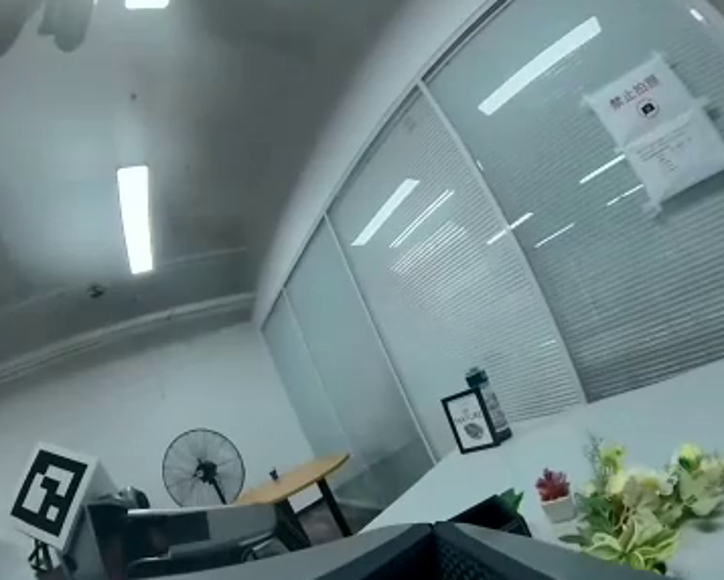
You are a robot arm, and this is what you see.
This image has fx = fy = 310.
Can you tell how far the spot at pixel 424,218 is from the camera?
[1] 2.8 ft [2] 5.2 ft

[2]

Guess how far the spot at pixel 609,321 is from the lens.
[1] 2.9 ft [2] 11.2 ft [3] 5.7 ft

[1]

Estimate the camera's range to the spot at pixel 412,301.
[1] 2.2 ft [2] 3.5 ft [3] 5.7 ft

[3]

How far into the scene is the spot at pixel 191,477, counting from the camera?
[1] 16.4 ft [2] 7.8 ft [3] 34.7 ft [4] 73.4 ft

[2]

